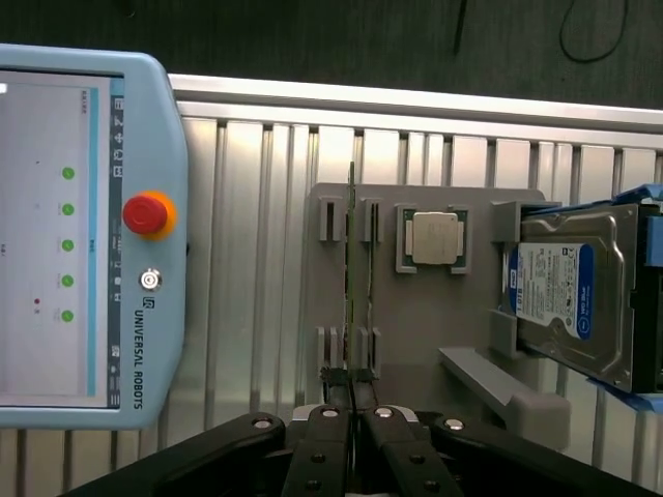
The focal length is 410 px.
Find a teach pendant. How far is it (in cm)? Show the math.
Location: (62, 238)
Endpoints: (94, 51), (94, 429)
Size in the image = 429 − 51 = 378 px
Actual size ≈ 29.3 cm
Distance = focal length × actual size ÷ size in the image = 410 × 29.3 ÷ 378 = 31.8 cm
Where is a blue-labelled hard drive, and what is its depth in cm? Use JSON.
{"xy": [565, 295], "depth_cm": 26.6}
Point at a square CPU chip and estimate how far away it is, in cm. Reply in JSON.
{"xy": [434, 238], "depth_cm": 34.1}
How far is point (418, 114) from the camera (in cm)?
36.4
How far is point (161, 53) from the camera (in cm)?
117.3
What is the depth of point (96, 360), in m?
0.322
